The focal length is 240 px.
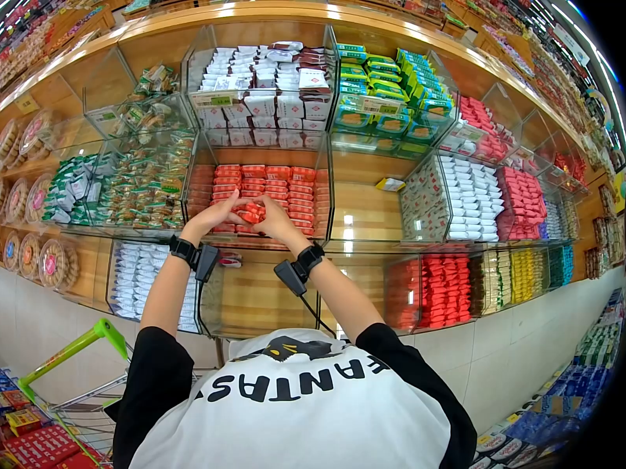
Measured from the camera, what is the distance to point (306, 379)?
231 mm

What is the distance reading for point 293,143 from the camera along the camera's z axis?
0.552 m

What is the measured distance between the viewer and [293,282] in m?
0.424

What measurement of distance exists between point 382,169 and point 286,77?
0.479 m

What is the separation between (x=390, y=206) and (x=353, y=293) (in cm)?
44.8

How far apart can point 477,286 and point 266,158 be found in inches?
33.05

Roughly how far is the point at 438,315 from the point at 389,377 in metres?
0.561

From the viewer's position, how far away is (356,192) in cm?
75.9

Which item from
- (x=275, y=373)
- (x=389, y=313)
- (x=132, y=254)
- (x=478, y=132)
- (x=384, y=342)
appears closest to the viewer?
(x=275, y=373)

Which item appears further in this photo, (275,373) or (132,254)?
(132,254)

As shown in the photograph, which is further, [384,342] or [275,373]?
[384,342]

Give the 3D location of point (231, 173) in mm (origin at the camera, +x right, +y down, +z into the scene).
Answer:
(-218, -165, 605)

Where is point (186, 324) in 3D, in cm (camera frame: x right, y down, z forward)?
(-32.6, 24.6, 54.3)

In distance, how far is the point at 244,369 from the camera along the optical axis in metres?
0.239

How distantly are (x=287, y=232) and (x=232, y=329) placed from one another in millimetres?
506

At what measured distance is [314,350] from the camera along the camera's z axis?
330mm

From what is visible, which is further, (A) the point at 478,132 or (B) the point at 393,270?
(B) the point at 393,270

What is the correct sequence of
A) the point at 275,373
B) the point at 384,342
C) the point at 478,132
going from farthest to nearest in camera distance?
the point at 478,132 > the point at 384,342 > the point at 275,373

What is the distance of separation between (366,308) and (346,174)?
0.555m

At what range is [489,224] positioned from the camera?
0.535 m

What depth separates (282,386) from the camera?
0.729 ft

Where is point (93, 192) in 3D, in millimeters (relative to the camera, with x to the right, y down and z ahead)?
(-616, -115, 460)

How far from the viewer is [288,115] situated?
0.461m
